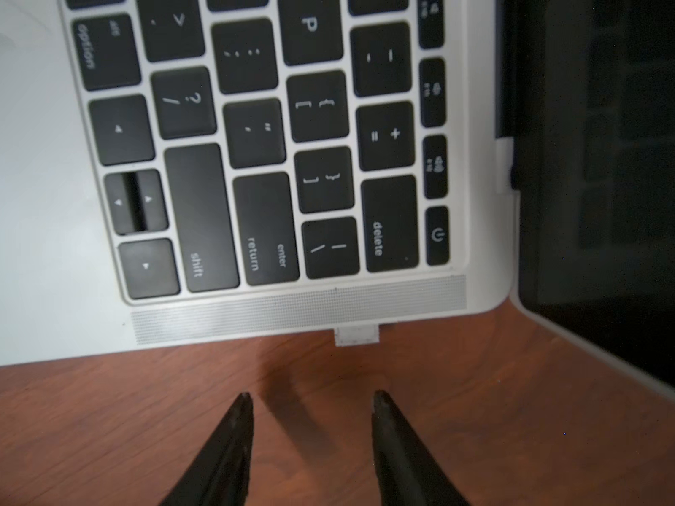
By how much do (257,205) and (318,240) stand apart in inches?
0.82

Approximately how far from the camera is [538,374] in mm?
113

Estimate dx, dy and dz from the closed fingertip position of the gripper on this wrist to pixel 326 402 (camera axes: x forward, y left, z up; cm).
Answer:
(1.1, -0.2, -0.3)

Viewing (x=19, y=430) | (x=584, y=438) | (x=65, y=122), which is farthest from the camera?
(x=584, y=438)

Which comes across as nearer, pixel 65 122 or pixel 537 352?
pixel 65 122

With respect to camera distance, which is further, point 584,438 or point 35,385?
point 584,438

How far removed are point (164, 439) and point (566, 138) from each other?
0.162 metres

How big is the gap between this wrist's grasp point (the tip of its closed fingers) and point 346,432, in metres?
0.023

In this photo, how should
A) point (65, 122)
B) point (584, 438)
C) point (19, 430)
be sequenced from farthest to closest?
point (584, 438), point (19, 430), point (65, 122)

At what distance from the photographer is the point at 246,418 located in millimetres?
89

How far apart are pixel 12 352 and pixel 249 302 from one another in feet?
0.264

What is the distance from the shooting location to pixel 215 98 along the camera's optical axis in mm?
78

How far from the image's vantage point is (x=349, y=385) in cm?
10.6

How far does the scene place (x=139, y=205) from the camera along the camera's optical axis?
81 millimetres

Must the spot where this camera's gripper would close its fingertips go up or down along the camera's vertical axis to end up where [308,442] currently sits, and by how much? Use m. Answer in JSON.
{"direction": "down", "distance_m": 0.018}

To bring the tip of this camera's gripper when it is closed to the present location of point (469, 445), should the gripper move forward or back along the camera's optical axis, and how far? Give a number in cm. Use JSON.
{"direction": "forward", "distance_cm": 2.0}

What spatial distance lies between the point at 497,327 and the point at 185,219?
0.112 meters

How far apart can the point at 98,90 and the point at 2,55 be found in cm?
2.7

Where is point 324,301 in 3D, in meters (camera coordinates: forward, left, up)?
(0.092, 0.005, -0.014)

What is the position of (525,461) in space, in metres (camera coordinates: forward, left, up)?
(0.120, -0.074, -0.077)

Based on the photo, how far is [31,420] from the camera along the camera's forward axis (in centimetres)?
9.7

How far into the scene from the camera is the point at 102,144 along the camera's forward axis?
7.7cm

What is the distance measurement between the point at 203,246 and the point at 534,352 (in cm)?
12.2

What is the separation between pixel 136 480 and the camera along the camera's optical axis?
0.105m

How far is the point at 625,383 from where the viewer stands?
117mm

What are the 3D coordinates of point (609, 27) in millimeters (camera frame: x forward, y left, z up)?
(77, -69, 54)

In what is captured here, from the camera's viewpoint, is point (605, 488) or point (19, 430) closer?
point (19, 430)
